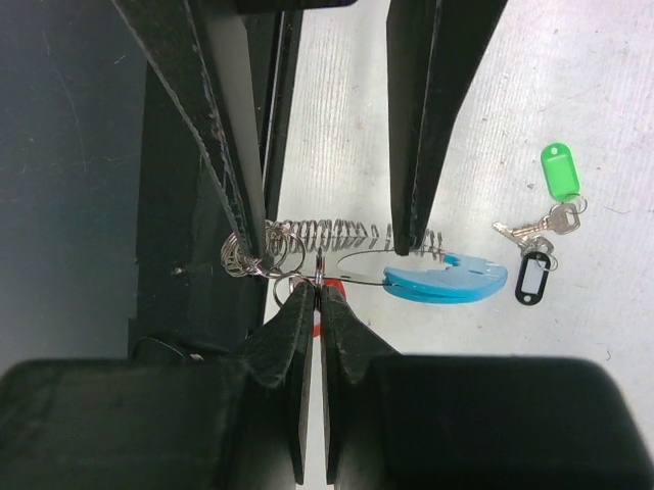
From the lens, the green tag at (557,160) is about 330 mm away.
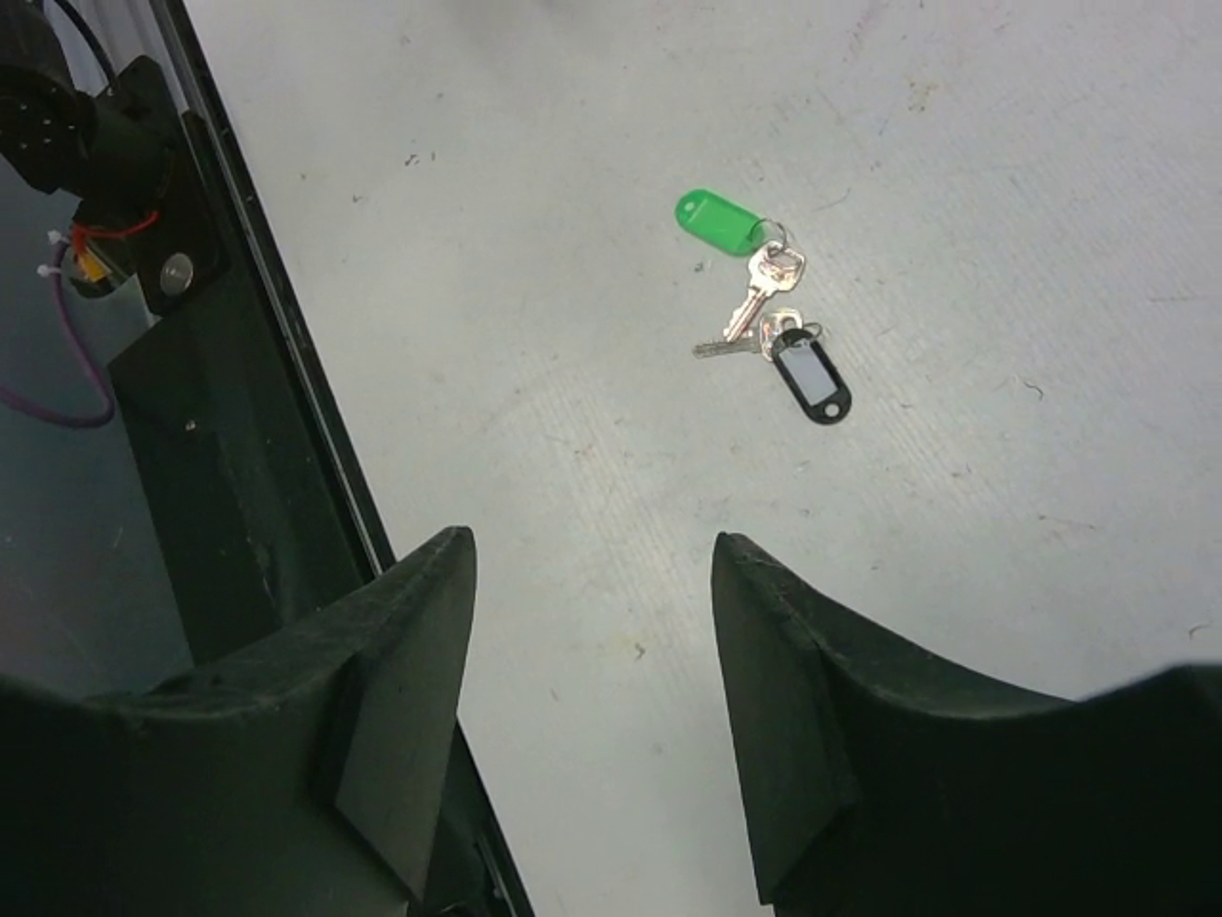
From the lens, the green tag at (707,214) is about 375 mm away.
